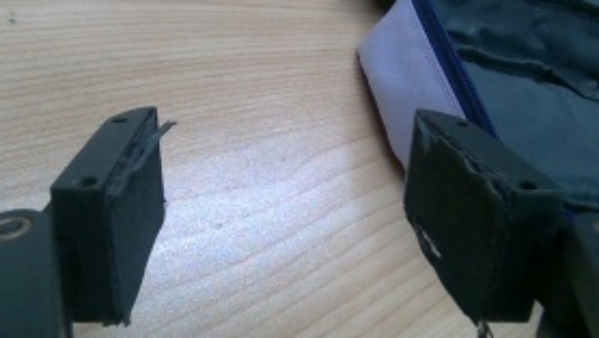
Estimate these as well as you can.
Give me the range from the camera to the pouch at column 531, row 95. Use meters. 0.273 meters
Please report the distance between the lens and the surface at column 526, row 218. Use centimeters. 7.8 centimeters
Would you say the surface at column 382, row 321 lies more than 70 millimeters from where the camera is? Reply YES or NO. YES
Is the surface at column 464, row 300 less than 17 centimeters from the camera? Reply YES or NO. YES
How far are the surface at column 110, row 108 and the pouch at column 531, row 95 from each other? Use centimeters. 22.8 centimeters
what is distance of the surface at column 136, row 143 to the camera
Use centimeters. 9.1 centimeters
